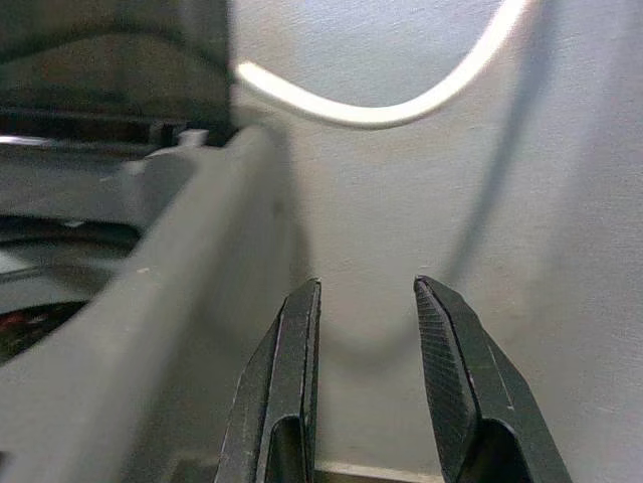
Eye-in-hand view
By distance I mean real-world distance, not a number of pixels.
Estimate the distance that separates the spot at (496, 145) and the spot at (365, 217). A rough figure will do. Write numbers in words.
Eighteen centimetres.
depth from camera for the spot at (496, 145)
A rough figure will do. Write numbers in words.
Forty-eight centimetres.
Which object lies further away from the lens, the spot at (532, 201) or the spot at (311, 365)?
The spot at (532, 201).
